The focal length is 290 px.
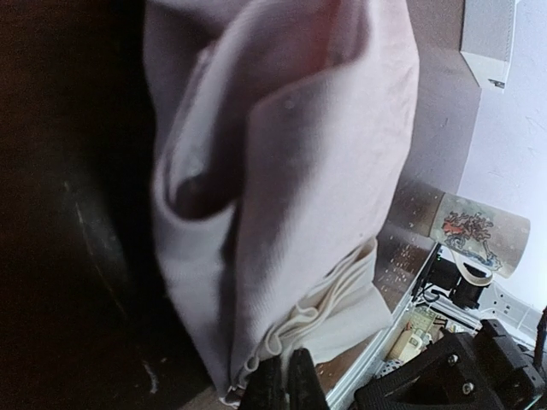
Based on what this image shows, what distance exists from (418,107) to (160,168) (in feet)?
0.493

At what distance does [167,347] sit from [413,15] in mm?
158

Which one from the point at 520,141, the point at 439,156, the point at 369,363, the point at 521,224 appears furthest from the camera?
the point at 520,141

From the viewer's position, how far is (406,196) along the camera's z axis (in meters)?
0.184

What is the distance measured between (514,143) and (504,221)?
400 millimetres

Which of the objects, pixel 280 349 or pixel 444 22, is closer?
pixel 280 349

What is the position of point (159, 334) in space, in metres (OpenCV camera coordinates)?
(-0.029, 0.029, 0.060)

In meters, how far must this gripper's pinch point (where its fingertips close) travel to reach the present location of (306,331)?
0.013

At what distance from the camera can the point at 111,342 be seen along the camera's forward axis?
4.9cm

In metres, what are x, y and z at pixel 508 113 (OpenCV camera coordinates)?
(0.547, -0.242, 0.518)

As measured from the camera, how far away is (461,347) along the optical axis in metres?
0.129

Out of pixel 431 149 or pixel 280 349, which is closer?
pixel 280 349

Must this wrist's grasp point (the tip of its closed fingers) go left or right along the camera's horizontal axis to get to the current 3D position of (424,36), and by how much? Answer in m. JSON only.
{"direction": "right", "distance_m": 0.075}

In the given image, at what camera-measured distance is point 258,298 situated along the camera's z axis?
62 millimetres

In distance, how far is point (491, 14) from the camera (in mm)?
168

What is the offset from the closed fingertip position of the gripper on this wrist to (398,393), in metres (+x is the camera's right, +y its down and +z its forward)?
(0.061, 0.043, 0.030)

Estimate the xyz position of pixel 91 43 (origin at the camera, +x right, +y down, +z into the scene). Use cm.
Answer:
(-2.7, -2.4, 2.9)

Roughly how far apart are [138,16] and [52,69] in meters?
0.015

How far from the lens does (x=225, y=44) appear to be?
3.9 centimetres

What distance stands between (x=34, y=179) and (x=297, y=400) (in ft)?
0.243

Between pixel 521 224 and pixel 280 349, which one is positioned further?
pixel 521 224

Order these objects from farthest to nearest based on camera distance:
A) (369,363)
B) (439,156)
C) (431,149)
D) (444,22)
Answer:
(369,363)
(439,156)
(431,149)
(444,22)

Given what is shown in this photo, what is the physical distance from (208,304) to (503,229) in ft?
1.293

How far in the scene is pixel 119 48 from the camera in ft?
0.108

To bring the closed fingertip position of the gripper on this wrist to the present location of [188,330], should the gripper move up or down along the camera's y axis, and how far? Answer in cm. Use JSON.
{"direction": "up", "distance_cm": 2.4}

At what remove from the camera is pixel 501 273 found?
1.031 feet

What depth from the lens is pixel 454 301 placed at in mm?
496
